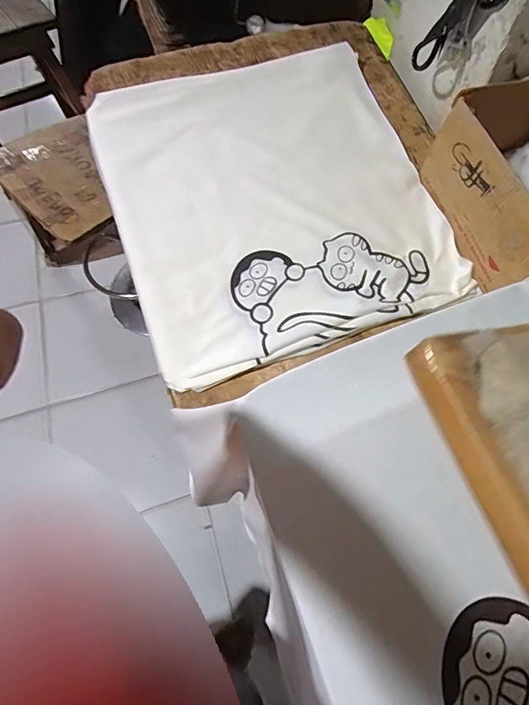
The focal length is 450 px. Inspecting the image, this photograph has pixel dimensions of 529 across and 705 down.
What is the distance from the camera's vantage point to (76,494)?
1.569m

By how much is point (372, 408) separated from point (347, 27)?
2.868ft

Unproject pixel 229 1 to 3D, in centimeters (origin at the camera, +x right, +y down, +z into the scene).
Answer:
(-8.7, -87.0, 103.8)

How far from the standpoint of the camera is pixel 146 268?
723mm

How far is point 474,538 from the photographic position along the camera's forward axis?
422 mm

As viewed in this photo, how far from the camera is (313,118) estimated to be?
32.01 inches

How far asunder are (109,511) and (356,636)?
1.230m

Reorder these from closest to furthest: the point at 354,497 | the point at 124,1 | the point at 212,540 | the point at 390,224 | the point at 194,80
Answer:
the point at 354,497, the point at 390,224, the point at 194,80, the point at 212,540, the point at 124,1

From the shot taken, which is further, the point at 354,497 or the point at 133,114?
the point at 133,114

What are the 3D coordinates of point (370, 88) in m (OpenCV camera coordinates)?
(0.217, -0.543, 0.851)

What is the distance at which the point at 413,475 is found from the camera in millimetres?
448

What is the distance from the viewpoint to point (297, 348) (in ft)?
2.219

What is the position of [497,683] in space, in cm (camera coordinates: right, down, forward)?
(18.9, 26.2, 38.3)

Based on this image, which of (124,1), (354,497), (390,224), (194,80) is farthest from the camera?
(124,1)

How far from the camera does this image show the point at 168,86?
82.0 cm

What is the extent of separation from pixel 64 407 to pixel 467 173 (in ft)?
4.625

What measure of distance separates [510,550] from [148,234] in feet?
2.165

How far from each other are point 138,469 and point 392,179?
118.2 centimetres

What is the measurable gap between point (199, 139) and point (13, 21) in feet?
2.987

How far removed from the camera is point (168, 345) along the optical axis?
0.691 meters

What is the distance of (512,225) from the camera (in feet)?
1.963

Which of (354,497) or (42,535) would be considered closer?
(354,497)
